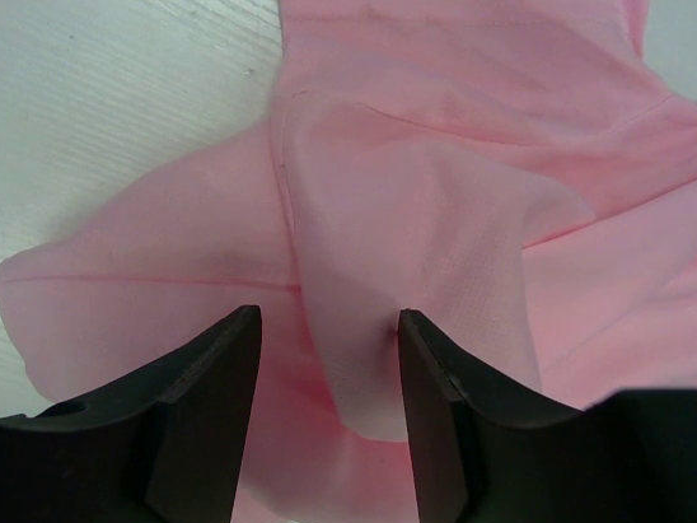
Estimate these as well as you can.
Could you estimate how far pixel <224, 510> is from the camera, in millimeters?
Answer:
About 111 mm.
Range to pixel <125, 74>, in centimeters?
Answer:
Roughly 17.4 cm.
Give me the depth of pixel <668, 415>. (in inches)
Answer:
I'd say 1.3 in.
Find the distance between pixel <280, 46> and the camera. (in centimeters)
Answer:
I'd say 18.5 cm.
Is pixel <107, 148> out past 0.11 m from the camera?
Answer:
yes
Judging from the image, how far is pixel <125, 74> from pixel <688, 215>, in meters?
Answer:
My estimate is 0.236 m.
